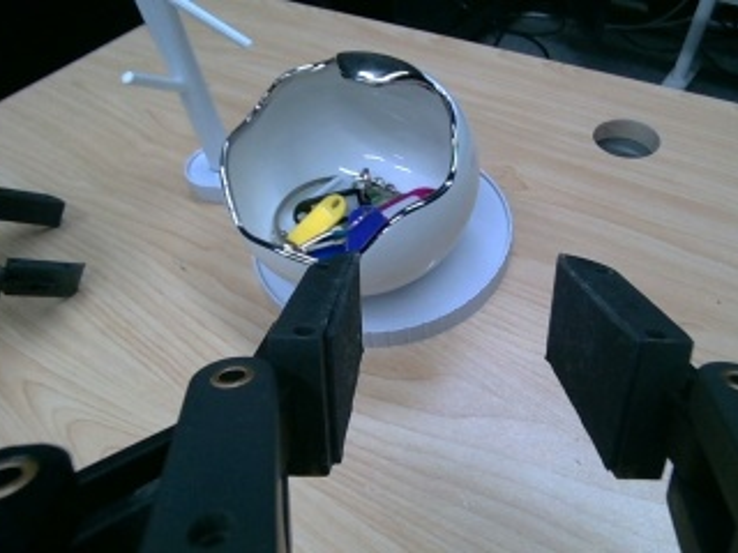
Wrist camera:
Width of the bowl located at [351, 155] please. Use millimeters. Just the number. 129
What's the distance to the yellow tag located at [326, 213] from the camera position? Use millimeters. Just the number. 292
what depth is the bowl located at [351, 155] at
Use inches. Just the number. 12.7
